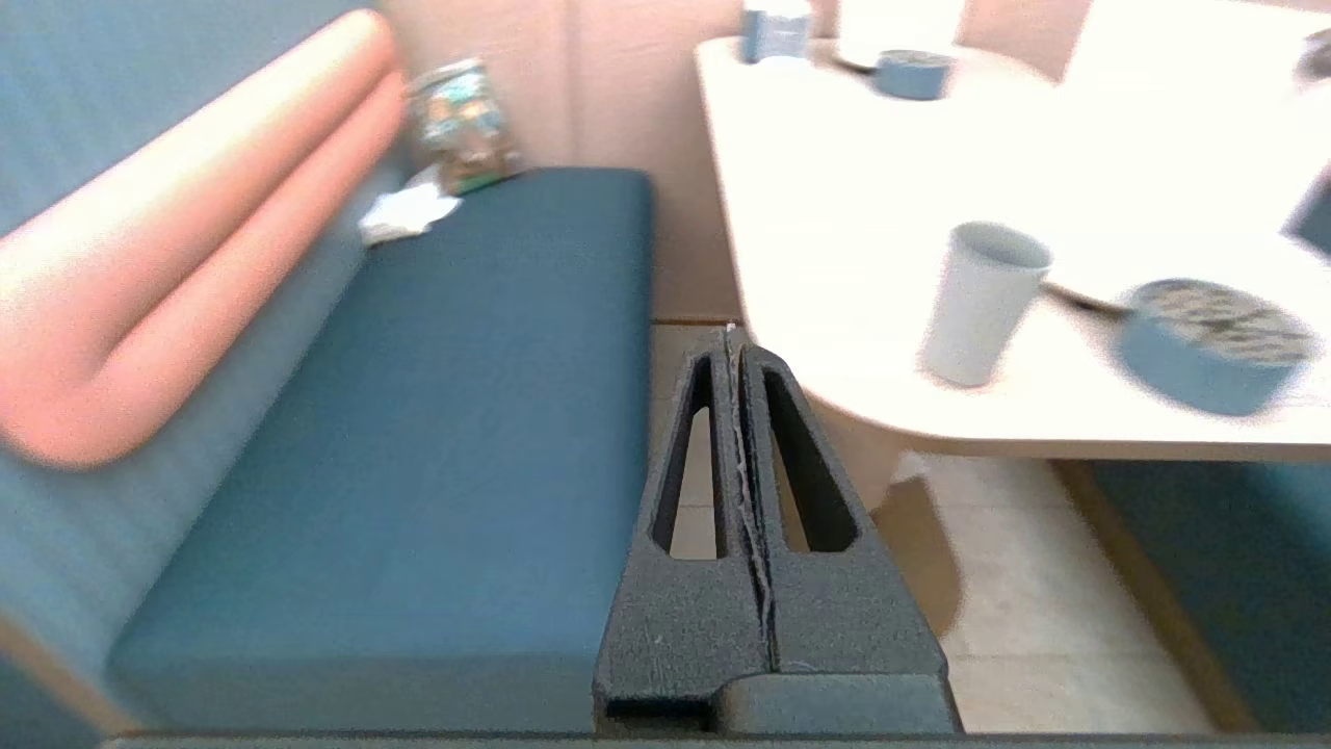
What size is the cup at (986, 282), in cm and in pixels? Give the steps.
Real size ≈ 12.5 cm
Opposite edges: (945, 380), (1009, 228)
Size in the image = √((1009 − 945)² + (380 − 228)²) = 165 px
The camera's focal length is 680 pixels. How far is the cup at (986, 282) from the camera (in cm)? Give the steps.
Depth = focal length × real size ÷ size in the image = 680 × 12.5 ÷ 165 = 51.5 cm
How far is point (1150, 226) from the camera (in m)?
0.572
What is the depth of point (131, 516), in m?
0.632
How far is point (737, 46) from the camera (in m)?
1.322
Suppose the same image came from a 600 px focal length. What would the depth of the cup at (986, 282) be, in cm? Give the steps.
Depth = focal length × real size ÷ size in the image = 600 × 12.5 ÷ 165 = 45.5 cm
